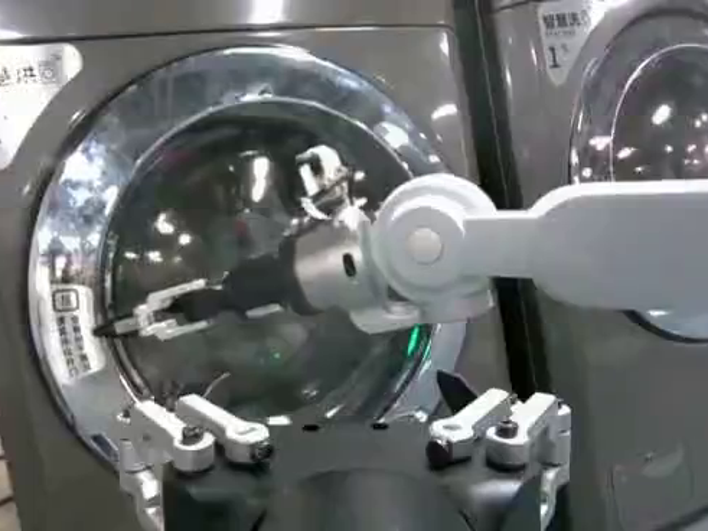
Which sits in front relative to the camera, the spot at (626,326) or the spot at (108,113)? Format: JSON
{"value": "spot at (108,113)"}

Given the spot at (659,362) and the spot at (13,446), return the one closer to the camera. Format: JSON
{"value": "spot at (13,446)"}

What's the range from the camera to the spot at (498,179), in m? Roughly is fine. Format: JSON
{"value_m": 0.79}

